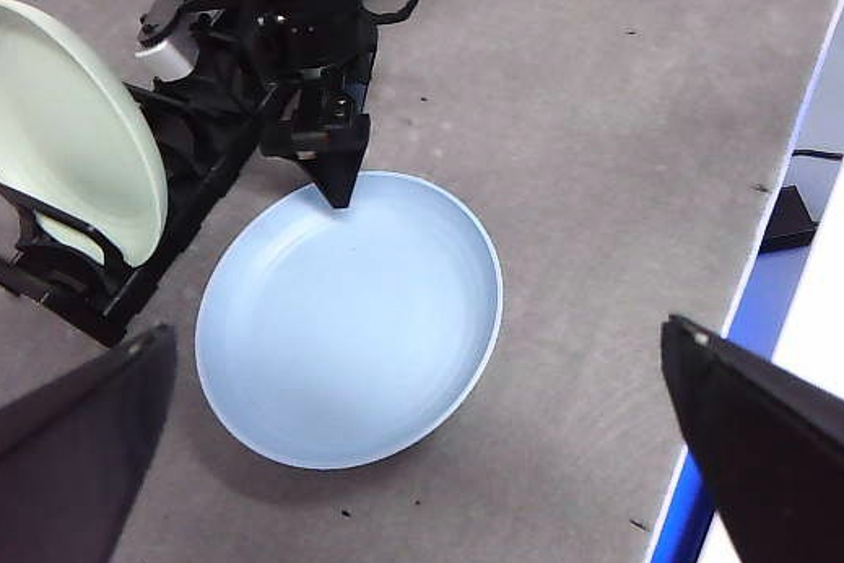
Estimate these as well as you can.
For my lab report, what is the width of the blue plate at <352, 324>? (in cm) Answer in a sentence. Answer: Side to side, the width of the blue plate at <352, 324> is about 20.0 centimeters.
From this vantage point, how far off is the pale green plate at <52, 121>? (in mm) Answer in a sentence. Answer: In camera coordinates, the pale green plate at <52, 121> has a depth of 518 millimeters.
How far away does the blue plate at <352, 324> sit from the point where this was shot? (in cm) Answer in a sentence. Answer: From the lens, the blue plate at <352, 324> is about 48.1 centimeters away.
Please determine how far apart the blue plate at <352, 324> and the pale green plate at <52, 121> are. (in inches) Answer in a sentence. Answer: The distance of the blue plate at <352, 324> from the pale green plate at <52, 121> is about 10.0 inches.
